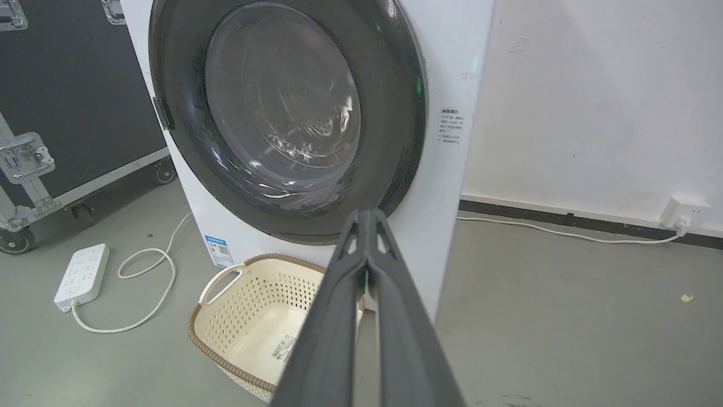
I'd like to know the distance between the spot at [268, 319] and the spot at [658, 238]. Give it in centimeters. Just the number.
120.3

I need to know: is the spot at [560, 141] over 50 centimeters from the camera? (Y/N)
Y

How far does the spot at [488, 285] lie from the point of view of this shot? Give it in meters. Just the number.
0.741

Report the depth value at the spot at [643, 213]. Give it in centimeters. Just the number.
84.3

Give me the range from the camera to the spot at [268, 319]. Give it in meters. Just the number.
0.661

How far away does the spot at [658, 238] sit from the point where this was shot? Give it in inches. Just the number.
33.2

